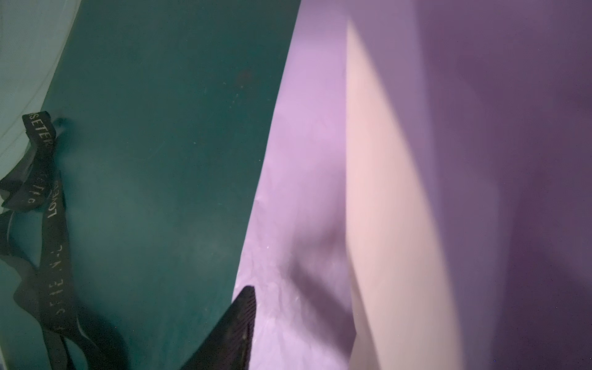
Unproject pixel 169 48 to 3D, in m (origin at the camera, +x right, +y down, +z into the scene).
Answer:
(-0.148, -0.134, 0.227)

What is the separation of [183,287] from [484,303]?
19.6cm

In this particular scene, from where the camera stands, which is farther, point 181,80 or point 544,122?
point 181,80

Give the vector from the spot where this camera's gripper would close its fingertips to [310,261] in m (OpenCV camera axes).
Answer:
(0.005, -0.003, 0.035)

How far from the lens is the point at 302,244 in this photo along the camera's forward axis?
0.132 m

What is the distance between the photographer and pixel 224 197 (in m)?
0.164

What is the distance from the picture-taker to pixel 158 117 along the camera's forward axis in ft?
0.707

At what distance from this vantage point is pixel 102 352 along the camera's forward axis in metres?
0.195

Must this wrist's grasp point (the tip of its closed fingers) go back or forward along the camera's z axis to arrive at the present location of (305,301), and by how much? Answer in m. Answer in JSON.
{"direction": "forward", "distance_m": 0.032}

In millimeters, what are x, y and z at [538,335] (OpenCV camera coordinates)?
(97, 61, 85)

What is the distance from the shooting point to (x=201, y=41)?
8.10 inches

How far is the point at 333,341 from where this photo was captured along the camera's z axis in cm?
11.7

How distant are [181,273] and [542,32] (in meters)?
0.267

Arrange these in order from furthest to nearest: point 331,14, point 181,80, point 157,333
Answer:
point 181,80
point 157,333
point 331,14

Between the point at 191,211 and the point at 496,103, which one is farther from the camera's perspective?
the point at 191,211

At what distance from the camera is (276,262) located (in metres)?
0.138

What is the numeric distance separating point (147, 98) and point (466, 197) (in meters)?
0.298

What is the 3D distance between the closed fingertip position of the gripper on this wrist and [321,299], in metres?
0.035

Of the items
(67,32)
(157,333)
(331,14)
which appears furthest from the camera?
(67,32)

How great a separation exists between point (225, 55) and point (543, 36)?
0.211m

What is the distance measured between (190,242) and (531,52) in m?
0.242

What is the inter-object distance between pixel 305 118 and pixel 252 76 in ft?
0.220

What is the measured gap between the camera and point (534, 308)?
0.286ft

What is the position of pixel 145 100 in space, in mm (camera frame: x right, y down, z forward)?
(-176, -82, 230)

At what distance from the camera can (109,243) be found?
21.8 cm

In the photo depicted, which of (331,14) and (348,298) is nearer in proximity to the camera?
(348,298)

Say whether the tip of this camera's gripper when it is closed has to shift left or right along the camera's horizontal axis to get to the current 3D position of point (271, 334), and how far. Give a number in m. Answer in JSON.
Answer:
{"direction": "left", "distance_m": 0.020}
